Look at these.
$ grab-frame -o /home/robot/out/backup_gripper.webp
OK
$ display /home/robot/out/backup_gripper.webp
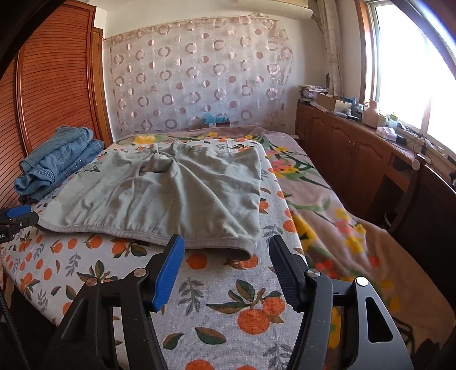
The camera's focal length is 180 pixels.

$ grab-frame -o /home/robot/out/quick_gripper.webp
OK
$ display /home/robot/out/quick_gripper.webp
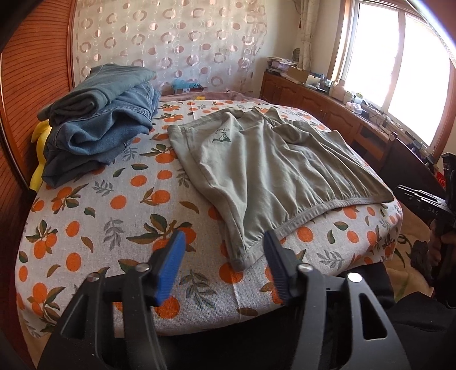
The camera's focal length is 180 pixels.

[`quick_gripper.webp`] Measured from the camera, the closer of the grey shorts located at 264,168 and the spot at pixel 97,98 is the spot at pixel 97,98.
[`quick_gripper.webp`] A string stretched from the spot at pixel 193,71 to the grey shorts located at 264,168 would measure 2.005m.
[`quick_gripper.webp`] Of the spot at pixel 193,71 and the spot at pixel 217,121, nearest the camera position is the spot at pixel 217,121.
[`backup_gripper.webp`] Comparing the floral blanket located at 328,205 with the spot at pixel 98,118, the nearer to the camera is the floral blanket located at 328,205.
